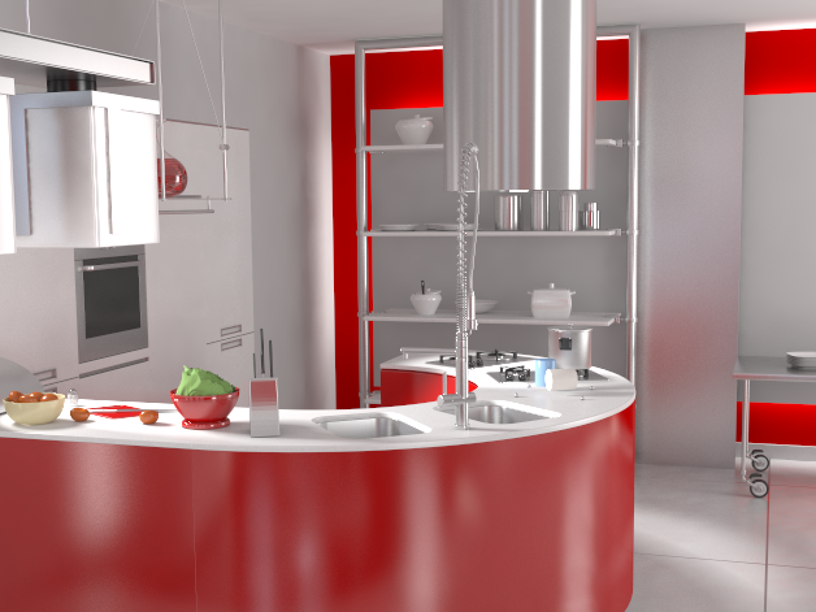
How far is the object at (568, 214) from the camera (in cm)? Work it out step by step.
Opposite edges: (568, 190), (568, 231)
Physical size ≈ 23.7 cm
Size in the image = 231 - 190 = 41 px
Focal length ≈ 1150 px
Distance from the camera = focal length × physical size / size in the image = 1150 × 23.7 / 41 = 664.8 cm
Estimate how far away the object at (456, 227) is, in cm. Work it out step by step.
Opposite edges: (434, 226), (474, 227)
Physical size ≈ 23.7 cm
Size in the image = √((474 - 434)² + (227 - 226)²) = 40 px
Distance from the camera = focal length × physical size / size in the image = 1150 × 23.7 / 40 = 681.4 cm
